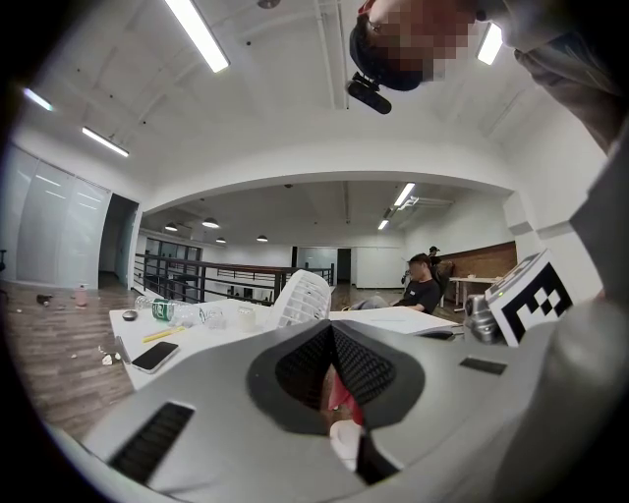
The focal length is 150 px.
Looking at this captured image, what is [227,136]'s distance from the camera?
2.017 m

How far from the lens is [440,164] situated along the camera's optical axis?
143.1cm

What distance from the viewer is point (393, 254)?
5.557m

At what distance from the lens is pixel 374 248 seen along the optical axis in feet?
18.656

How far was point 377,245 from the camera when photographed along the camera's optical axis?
5.647 meters

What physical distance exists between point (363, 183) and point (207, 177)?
359.6cm

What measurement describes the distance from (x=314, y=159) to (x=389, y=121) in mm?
1240

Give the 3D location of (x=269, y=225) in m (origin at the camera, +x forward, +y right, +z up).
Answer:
(6.042, -2.498, 0.816)

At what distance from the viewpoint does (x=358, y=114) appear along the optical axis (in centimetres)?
170.3

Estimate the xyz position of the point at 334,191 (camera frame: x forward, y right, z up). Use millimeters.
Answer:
(4256, 201, 1600)

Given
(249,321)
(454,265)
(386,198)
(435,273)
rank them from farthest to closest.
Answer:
1. (386,198)
2. (454,265)
3. (435,273)
4. (249,321)

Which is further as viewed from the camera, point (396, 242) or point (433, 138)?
point (396, 242)

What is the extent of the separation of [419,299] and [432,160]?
1.647 metres

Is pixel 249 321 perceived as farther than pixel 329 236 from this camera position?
No

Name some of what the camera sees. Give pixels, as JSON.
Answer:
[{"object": "bottle", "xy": [164, 310]}]

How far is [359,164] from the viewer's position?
62.30 inches

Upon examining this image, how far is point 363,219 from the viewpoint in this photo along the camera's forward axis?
578.9 centimetres

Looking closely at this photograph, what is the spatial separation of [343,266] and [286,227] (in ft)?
9.436
